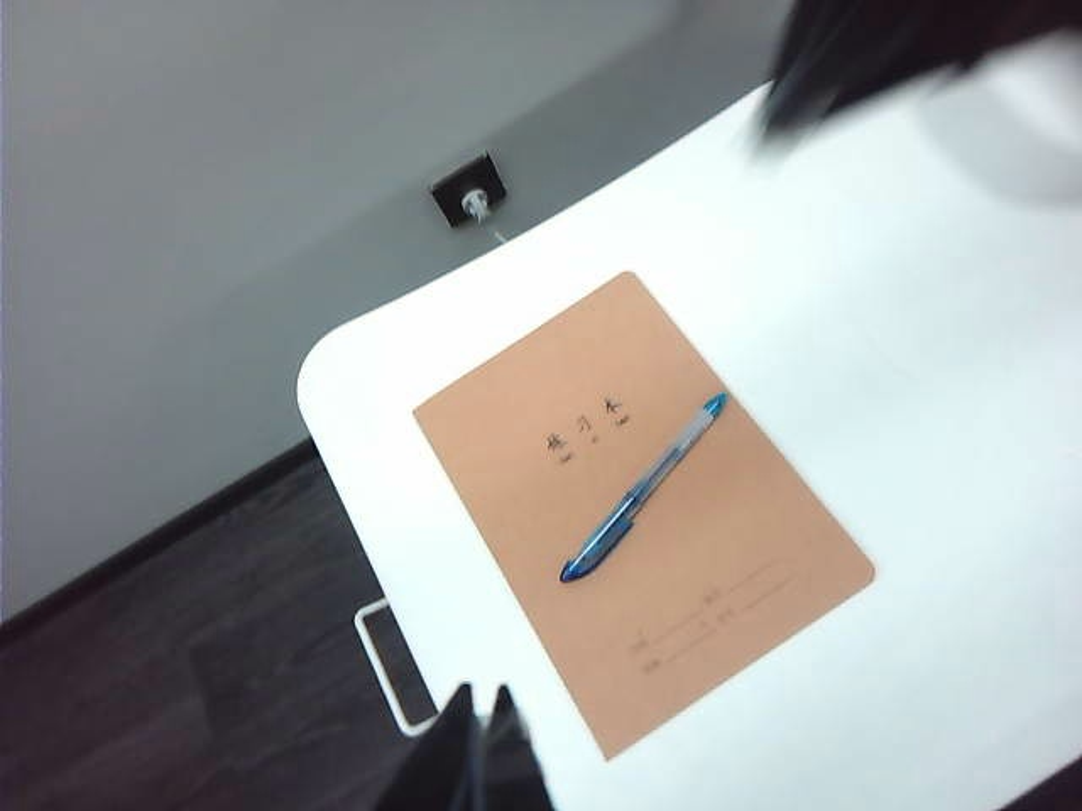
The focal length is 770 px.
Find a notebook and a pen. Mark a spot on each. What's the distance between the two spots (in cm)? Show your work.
Notebook: pixel (506, 457), depth: about 49.9 cm
Pen: pixel (644, 489), depth: about 46.6 cm
Gap across the image: about 8.8 cm
Depth gap = 49.9 - 46.6 = 3.3 cm
Distance = sqrt(gap across the image^2 + depth gap^2) = sqrt(8.8^2 + 3.3^2) = 9.4 cm
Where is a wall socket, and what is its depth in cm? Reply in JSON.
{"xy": [465, 185], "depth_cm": 98.7}
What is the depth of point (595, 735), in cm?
42.3
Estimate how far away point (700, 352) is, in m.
0.499
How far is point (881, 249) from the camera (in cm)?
49.6
